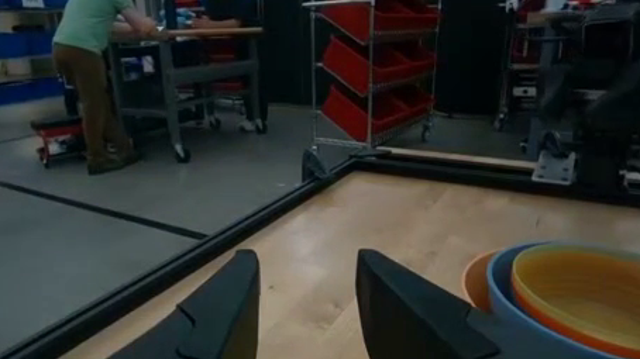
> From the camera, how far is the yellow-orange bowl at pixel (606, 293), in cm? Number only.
36.4
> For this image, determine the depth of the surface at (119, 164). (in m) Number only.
3.451
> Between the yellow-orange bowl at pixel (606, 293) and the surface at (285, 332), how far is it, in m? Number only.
0.252
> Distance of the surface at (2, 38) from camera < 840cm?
yes
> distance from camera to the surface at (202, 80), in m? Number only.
3.772
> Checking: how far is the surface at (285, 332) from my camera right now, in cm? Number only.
39.3
